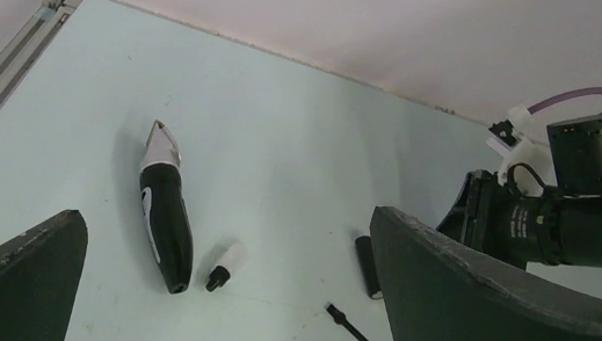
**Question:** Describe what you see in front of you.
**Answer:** You are looking down at a pale table with a few small black and white items scattered on it, including a long black object with a light, tapered end. Dark gripper fingers show at the lower left and lower right, and a black robotic arm with a purple cable reaches in from the right. A pale wall or surface runs along the back of the table.

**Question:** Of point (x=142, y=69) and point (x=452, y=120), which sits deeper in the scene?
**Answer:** point (x=452, y=120)

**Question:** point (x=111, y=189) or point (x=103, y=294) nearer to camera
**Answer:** point (x=103, y=294)

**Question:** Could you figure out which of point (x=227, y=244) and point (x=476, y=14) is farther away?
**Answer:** point (x=476, y=14)

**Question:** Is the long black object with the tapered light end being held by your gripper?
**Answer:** No, it is lying on the table.

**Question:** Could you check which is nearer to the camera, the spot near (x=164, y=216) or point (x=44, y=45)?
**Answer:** spot near (x=164, y=216)

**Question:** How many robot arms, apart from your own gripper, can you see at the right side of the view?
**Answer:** One robot arm

